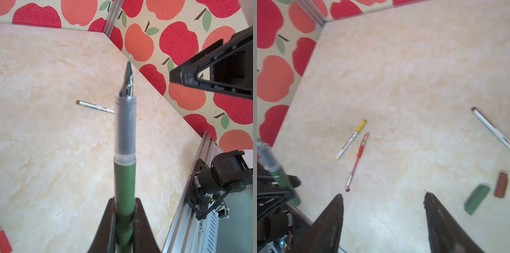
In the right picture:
what's the forward distance to the red pen seen at (357, 160) from the fingertips along the approach axis 24 centimetres
What is the remaining forward travel for the fingers to reach the brown cap seen at (501, 184)? 11 centimetres
How far is the green cap seen at (477, 199) in front of your fingers, counting only the gripper's forward direction? 10 centimetres
How far to the left or right of where the gripper is pointing is the brown cap seen at (501, 184)? right 21 centimetres
